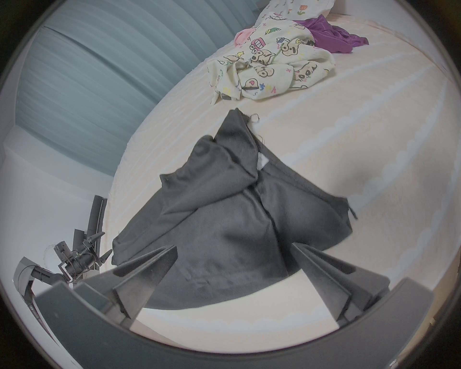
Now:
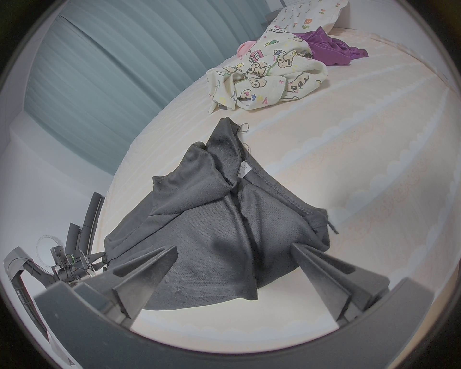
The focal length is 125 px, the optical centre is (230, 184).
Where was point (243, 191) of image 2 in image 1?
[263, 183]
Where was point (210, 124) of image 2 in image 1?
[214, 116]
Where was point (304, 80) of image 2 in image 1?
[312, 69]
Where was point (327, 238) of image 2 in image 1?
[349, 224]
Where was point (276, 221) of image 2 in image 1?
[301, 212]
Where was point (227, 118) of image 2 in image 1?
[237, 109]
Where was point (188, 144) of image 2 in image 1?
[193, 138]
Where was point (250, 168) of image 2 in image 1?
[267, 160]
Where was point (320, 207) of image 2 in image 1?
[340, 195]
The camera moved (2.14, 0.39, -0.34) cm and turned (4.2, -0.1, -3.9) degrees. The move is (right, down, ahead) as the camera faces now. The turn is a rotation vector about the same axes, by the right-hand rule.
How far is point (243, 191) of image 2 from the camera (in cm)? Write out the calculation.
In image 1: (263, 183)
Lens distortion: small
With the camera's turn undone = (263, 183) rotated by (-4.2, 0.1, 3.9) degrees = (263, 194)
Parallax in x = 263 - 243 = 20 px
Pixels from centre = 263 - 230 = 33 px
Depth = (focal length * move right - pixels from centre * move ahead) / parallax = (125 * 2.14 - 33 * (-0.34)) / 20 = (267.5 - (-11.22)) / 20 = 278.72 / 20 = 13.9 cm
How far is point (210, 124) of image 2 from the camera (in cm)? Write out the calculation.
In image 1: (214, 116)
Lens distortion: too large to triangulate
Depth: about 26.4 cm
